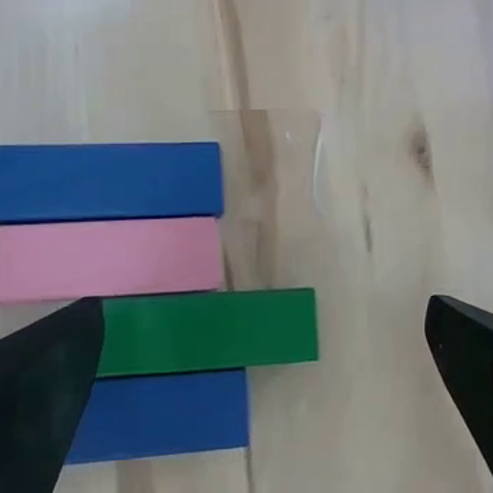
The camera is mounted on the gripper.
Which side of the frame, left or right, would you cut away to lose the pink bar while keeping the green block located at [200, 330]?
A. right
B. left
B
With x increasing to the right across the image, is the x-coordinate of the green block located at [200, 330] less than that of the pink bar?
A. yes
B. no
B
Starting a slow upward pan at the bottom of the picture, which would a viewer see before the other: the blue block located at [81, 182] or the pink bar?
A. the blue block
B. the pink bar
B
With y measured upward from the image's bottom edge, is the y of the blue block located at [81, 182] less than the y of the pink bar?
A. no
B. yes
A
